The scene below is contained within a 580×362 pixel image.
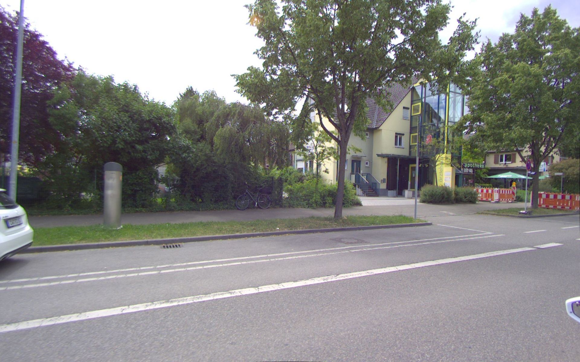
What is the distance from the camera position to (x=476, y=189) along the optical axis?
22.1 metres

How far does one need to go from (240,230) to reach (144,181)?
219 inches

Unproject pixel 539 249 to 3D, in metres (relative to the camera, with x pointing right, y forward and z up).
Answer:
(6.01, 7.23, -1.55)

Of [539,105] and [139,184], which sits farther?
[539,105]

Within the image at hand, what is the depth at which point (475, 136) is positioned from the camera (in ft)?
63.3

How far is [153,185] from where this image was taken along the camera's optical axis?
39.8 feet

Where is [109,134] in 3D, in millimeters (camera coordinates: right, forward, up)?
(-6391, 10417, 1655)

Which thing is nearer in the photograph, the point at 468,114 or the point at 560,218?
the point at 560,218

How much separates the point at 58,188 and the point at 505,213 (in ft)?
69.2

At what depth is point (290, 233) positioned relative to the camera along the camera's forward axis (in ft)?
28.4

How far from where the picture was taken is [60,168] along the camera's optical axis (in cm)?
1057

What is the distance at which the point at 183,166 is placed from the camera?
13552mm

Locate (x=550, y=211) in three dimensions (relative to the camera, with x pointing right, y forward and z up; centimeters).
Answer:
(1474, 1694, -154)

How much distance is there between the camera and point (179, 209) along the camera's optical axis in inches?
475

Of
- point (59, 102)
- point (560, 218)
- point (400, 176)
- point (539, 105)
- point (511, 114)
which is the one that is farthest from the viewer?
point (400, 176)

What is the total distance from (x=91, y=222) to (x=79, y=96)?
15.4ft

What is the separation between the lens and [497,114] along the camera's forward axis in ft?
55.9

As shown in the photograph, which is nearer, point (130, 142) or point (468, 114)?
point (130, 142)

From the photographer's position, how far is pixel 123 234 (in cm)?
743

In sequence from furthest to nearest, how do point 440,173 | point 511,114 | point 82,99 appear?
point 440,173, point 511,114, point 82,99

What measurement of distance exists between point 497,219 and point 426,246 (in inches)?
330

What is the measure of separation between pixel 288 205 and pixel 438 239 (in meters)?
7.66

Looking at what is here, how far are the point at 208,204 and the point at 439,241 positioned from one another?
8972 millimetres
